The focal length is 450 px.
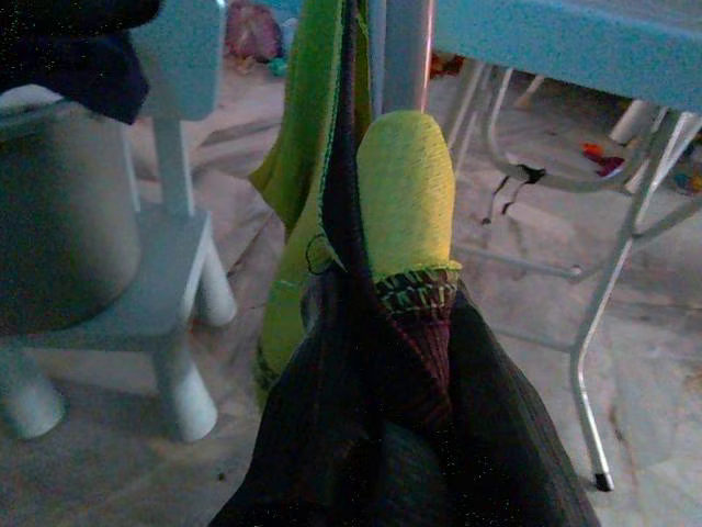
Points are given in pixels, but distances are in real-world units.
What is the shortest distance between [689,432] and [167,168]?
117.1 cm

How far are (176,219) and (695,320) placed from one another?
1325mm

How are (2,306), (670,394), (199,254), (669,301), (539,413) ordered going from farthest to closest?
(669,301) → (670,394) → (199,254) → (2,306) → (539,413)

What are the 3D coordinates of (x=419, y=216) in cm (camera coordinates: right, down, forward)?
(1.1, -0.6, 6.9)

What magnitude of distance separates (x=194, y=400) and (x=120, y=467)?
0.18 m

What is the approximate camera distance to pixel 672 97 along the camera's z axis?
11.93 inches

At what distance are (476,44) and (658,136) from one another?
0.60m

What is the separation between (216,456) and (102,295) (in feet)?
1.19

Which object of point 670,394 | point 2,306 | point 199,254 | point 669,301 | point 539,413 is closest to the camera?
point 539,413

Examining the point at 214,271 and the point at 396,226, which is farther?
the point at 214,271

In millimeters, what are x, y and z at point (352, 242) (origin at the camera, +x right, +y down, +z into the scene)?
(0, -3, 71)

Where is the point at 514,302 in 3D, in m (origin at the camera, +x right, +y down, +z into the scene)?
(0.423, 0.114, 1.137)

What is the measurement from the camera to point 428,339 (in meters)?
0.06

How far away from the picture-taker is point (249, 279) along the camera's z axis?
42.57 inches

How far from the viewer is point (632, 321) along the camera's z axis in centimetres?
114.9

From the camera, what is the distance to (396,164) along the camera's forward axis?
72 millimetres

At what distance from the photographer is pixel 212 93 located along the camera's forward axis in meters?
0.67

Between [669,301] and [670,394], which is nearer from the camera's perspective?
[670,394]

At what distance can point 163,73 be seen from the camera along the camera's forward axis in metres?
0.65

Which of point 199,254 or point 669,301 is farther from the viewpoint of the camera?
point 669,301

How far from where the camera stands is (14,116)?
395 millimetres

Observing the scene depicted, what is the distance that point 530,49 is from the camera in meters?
0.31

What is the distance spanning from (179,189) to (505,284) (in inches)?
33.09
